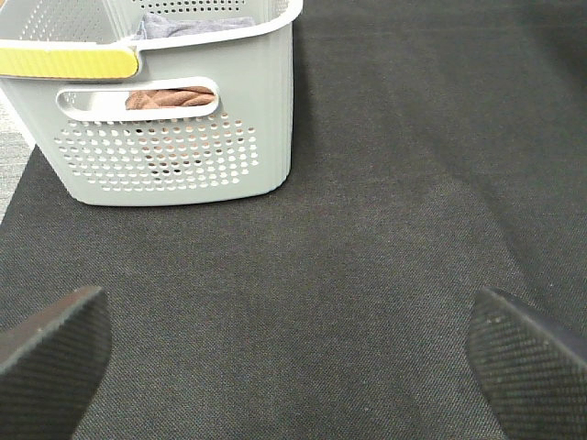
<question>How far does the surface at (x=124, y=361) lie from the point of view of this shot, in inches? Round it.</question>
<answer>14 in</answer>
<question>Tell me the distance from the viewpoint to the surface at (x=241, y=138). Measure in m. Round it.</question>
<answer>0.40 m</answer>
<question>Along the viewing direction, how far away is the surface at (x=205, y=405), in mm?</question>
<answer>338 mm</answer>
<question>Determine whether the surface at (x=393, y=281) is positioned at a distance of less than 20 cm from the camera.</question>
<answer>No</answer>
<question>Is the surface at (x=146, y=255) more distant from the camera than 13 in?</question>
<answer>Yes</answer>
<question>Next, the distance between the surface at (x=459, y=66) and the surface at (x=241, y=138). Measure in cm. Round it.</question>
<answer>36 cm</answer>
